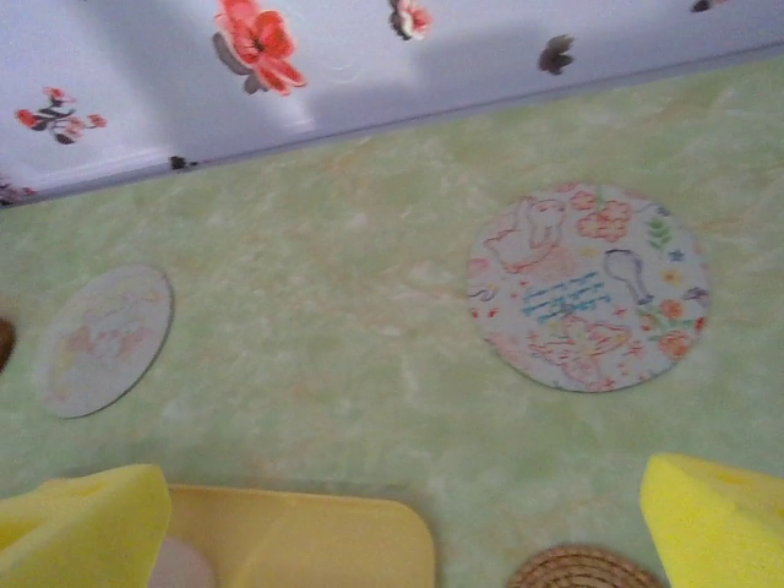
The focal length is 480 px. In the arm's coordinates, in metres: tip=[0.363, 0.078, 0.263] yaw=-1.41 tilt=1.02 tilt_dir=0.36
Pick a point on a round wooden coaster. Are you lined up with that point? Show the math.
Round wooden coaster: at (567, 566)
Where the gripper would land, going straight down: (533, 553)
Offset right in the image ≈ 0.019 m
Offset up in the image ≈ -0.008 m
Image right, in the arm's axes = (cos(yaw), sin(yaw)) = (cos(-1.41), sin(-1.41)) = (0.160, -0.987)
Image up, in the arm's axes = (-sin(yaw), cos(yaw)) = (0.987, 0.160)
Move = offset right × image right + offset up × image up = 0.019 × (0.160, -0.987) + (-0.008) × (0.987, 0.160) = (-0.005, -0.020) m
New position = tip + move = (0.363, 0.078) + (-0.005, -0.020) = (0.358, 0.058) m
Distance to move = √((-0.005)² + (-0.020)²) = 0.021 m
Lined up (within 0.02 m)? 0.021 ≥ 0.02, so no
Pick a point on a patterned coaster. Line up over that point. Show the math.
Patterned coaster: at (589, 287)
Where the gripper would land, going straight down: (533, 553)
Offset right in the image ≈ 0.072 m
Offset up in the image ≈ 0.176 m
Image right, in the arm's axes = (cos(yaw), sin(yaw)) = (cos(-1.41), sin(-1.41)) = (0.160, -0.987)
Image up, in the arm's axes = (-sin(yaw), cos(yaw)) = (0.987, 0.160)
Move = offset right × image right + offset up × image up = 0.072 × (0.160, -0.987) + 0.176 × (0.987, 0.160) = (0.185, -0.043) m
New position = tip + move = (0.363, 0.078) + (0.185, -0.043) = (0.548, 0.035) m
Distance to move = √(0.185² + (-0.043)²) = 0.190 m
Lined up to begin with (within 0.02 m)? 0.190 ≥ 0.02, so no
